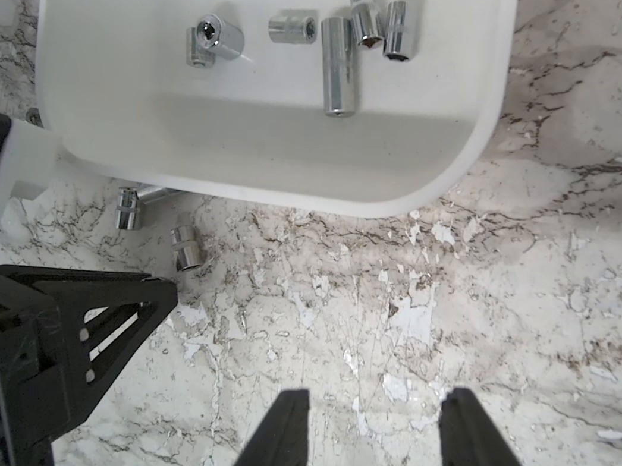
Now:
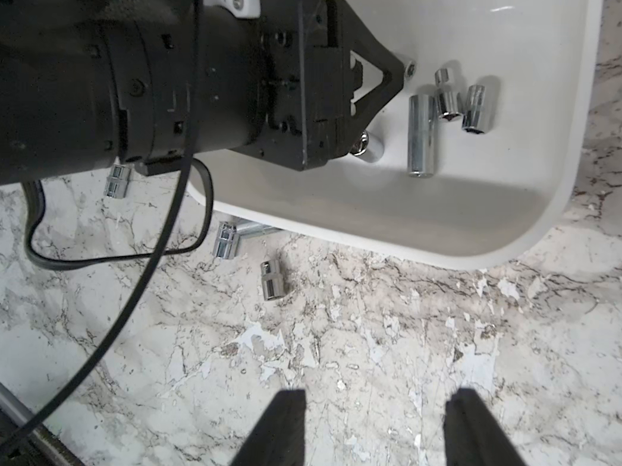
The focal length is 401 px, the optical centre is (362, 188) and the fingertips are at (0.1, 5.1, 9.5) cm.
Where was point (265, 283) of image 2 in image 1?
[177, 252]
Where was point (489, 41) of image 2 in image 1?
out of view
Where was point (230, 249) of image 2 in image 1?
[135, 218]
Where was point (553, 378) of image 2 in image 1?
[492, 324]
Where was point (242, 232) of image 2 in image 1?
[145, 197]
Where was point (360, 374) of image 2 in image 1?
[291, 341]
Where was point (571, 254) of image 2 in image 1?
[508, 189]
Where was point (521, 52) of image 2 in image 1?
out of view
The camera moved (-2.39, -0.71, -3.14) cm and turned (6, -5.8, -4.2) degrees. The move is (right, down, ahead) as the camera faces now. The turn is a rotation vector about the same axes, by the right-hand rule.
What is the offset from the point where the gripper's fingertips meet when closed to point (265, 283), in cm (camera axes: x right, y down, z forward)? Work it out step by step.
In image 1: (177, 252)
Lens distortion: small
Without the rotation = (177, 252) rotated by (-6, 5.8, 4.2) degrees = (215, 280)
Parallax in x = 215 - 265 = -50 px
Pixels from centre = 215 - 362 = -147 px
Depth = (focal length × move right - pixels from centre × move ahead) / parallax = (401 × (-2.39) - (-147) × (-3.14)) / (-50) = (-958.39 - 461.58) / (-50) = -1419.97 / (-50) = 28.4 cm
Right of the camera ≈ -6.9 cm
Down from the camera ≈ 6.2 cm
Offset = (right, down, depth) - fingertips = (-6.9, 6.2, 28.4) - (0.1, 5.1, 9.5) = (-7.0, 1.1, 18.9) cm
Between the fingers? no
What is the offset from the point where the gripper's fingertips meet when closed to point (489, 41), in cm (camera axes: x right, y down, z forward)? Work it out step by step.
In image 1: out of view, so can't triangulate
Depth ≈ 24.6 cm
Right of the camera ≈ 7.8 cm
Down from the camera ≈ -8.4 cm
Offset = (right, down, depth) - fingertips = (7.8, -8.4, 24.6) - (0.1, 5.1, 9.5) = (7.7, -13.5, 15.1) cm
Between the fingers? no
